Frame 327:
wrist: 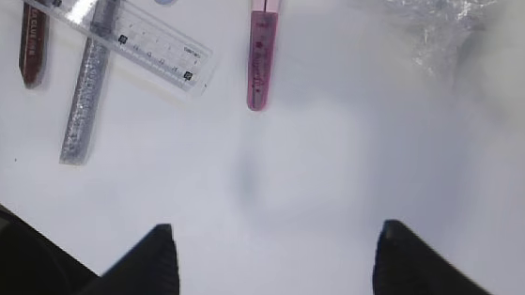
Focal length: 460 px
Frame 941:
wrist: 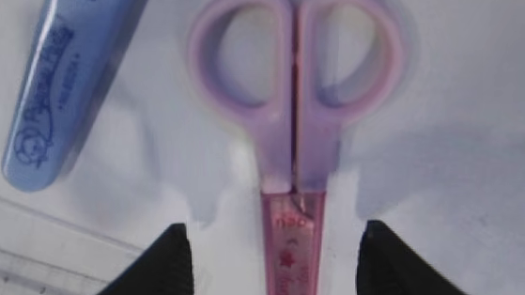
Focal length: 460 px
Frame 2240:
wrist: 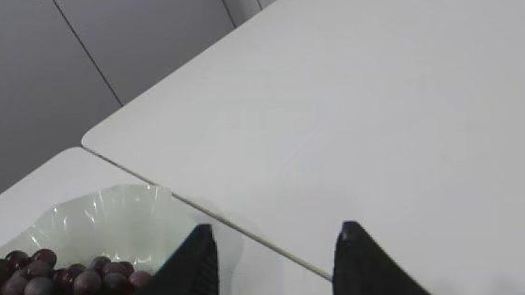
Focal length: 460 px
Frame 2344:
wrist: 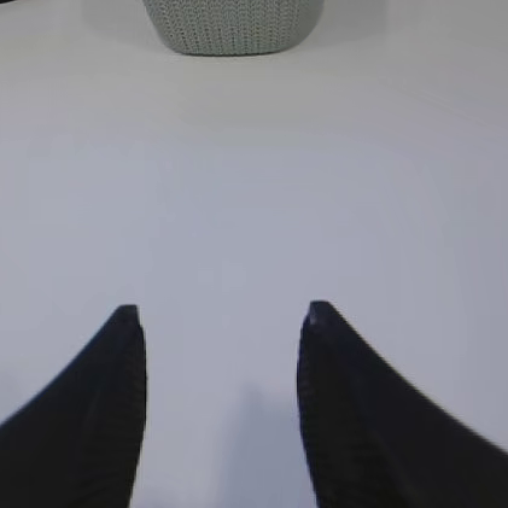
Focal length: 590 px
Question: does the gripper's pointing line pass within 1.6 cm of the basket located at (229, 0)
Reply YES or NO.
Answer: NO.

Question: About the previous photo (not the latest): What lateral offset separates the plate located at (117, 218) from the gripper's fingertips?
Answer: Left: 13.8 cm.

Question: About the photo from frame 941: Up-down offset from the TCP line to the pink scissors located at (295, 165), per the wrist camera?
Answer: Up: 1.4 cm.

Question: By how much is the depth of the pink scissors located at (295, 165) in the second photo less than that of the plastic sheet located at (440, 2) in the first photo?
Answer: 19.6 cm.

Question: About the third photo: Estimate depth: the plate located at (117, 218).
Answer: Approx. 42.3 cm.

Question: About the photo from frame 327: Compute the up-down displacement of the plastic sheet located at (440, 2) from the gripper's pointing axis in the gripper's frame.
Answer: Up: 2.6 cm.

